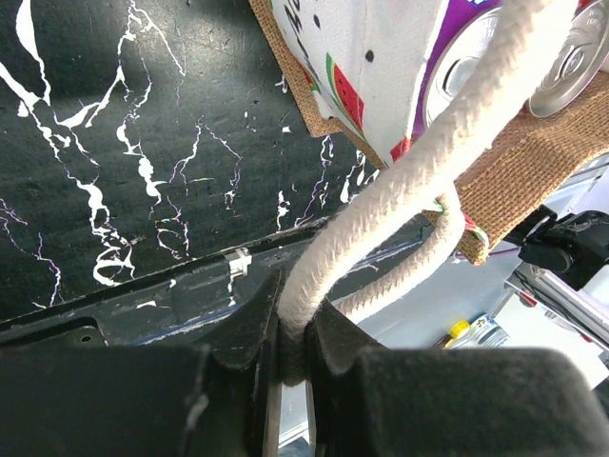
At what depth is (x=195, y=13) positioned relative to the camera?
0.613 feet

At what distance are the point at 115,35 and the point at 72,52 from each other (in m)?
0.02

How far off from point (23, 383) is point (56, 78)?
0.19 m

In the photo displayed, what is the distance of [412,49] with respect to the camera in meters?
0.09

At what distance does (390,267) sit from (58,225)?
36.0 cm

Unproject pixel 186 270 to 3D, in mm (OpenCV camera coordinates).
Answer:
(-90, 32, 303)

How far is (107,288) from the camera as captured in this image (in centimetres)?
26.8

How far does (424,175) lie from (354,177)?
265 millimetres

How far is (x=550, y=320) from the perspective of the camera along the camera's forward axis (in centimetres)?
80.0

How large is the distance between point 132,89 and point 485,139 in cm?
18.6

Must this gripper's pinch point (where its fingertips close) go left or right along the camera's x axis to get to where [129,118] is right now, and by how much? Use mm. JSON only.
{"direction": "left", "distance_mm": 90}

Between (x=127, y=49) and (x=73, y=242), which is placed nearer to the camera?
(x=127, y=49)

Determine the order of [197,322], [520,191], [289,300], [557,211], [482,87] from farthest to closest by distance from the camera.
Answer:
1. [557,211]
2. [197,322]
3. [520,191]
4. [289,300]
5. [482,87]

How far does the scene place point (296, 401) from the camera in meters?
0.61

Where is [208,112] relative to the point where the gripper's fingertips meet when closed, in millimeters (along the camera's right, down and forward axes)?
(-51, -90, 74)

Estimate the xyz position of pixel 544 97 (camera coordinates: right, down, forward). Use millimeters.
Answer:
(123, -66, 183)

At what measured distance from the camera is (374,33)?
0.319 feet

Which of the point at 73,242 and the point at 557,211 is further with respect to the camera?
the point at 557,211

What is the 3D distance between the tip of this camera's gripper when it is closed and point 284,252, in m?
0.20

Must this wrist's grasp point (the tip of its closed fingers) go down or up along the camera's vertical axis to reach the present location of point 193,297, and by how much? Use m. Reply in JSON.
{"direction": "down", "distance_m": 0.039}

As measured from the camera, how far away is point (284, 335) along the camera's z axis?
0.10 meters

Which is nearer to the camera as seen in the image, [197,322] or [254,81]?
[254,81]

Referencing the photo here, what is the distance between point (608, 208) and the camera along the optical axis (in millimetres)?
658

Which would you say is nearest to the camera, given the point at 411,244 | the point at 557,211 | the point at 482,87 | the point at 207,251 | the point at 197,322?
the point at 482,87

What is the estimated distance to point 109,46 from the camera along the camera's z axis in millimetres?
177

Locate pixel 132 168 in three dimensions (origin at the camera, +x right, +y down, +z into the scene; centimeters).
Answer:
(-9.8, -3.7, 22.1)

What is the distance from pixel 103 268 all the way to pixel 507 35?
0.27 m
